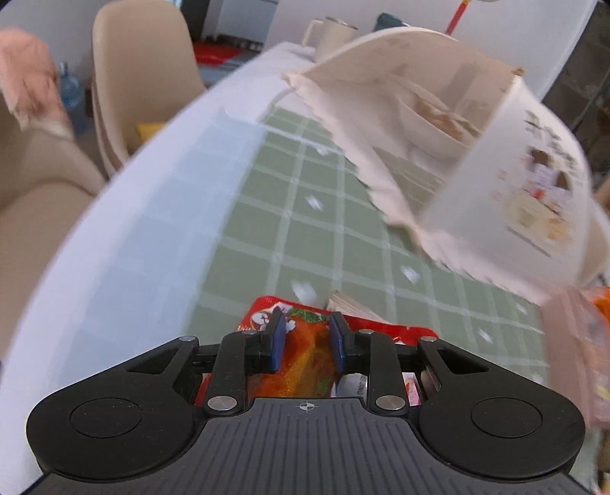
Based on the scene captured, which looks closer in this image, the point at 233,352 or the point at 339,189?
the point at 233,352

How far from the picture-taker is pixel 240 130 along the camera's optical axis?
30.4cm

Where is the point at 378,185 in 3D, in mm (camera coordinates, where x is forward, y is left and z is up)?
(316, -83, 76)

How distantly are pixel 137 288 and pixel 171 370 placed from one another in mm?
115

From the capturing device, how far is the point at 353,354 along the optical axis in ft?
0.32

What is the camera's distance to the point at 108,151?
53.0cm

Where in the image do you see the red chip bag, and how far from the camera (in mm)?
(305, 353), 126 mm

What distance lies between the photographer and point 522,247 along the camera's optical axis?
0.30m

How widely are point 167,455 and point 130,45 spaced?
78.3 centimetres

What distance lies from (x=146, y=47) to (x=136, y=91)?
0.12 meters

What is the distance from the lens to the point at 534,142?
0.862 feet

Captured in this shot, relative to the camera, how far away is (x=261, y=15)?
2462 mm

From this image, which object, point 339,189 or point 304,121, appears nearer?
point 339,189

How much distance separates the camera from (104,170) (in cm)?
57.2

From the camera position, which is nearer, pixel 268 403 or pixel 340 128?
pixel 268 403

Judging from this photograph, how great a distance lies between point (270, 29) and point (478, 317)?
5.857 feet

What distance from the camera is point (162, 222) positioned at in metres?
0.20

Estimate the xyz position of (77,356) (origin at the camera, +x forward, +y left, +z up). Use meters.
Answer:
(0.119, 0.134, -0.062)
